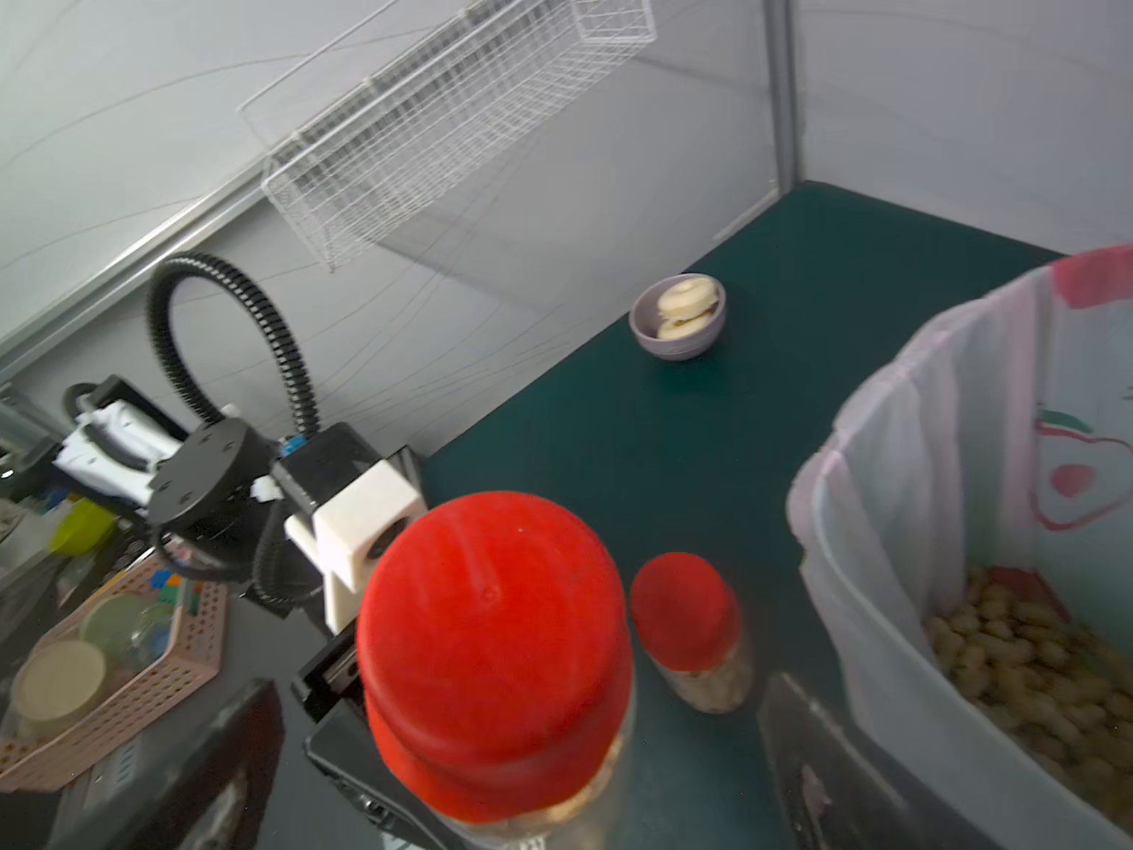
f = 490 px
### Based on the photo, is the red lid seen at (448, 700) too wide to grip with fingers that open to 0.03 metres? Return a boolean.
True

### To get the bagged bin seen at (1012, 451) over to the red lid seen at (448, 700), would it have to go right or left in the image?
Left.

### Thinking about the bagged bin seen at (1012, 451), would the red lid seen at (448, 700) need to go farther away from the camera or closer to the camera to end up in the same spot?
Farther.

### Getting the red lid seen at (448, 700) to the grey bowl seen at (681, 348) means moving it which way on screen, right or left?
Right.

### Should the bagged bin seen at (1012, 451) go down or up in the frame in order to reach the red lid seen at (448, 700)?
Down.

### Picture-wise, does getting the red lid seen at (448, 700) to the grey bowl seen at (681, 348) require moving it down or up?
Up.

